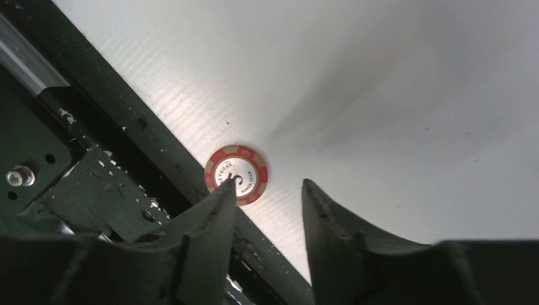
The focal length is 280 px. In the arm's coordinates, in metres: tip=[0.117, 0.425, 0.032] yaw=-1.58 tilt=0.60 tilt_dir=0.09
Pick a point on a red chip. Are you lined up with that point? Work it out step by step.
Red chip: at (236, 162)
Going straight down, the gripper lands at: (271, 168)
Error right in the image ≈ -0.021 m
Error up in the image ≈ 0.004 m
Image right, in the arm's axes = (cos(yaw), sin(yaw)) = (cos(-1.58), sin(-1.58)) = (-0.009, -1.000)
Image up, in the arm's axes = (-sin(yaw), cos(yaw)) = (1.000, -0.009)
Move = error right * image right + error up * image up = -0.021 * (-0.009, -1.000) + 0.004 * (1.000, -0.009) = (0.004, 0.021) m
New position = tip + move = (0.117, 0.425) + (0.004, 0.021) = (0.121, 0.446) m
Length of the move = sqrt(0.004^2 + 0.021^2) = 0.021 m
Lined up (within 0.02 m)? 0.021 >= 0.02, so no
